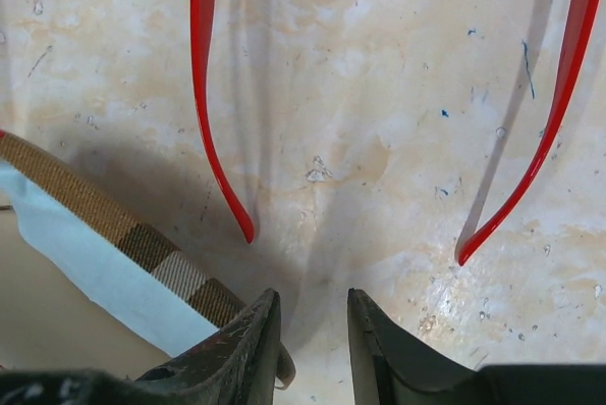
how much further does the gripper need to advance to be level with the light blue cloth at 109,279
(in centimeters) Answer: 1.8 centimeters
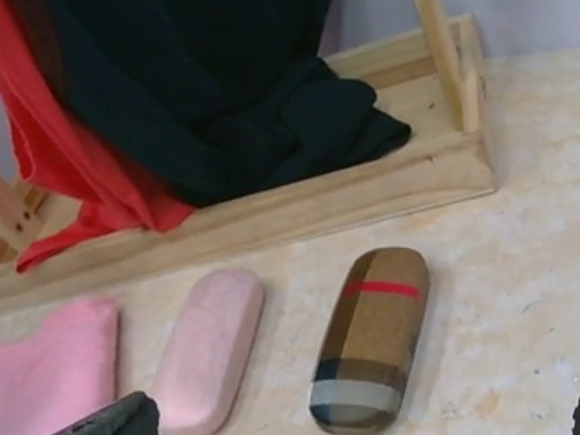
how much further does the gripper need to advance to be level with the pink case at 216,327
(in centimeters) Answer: 25.7 centimeters
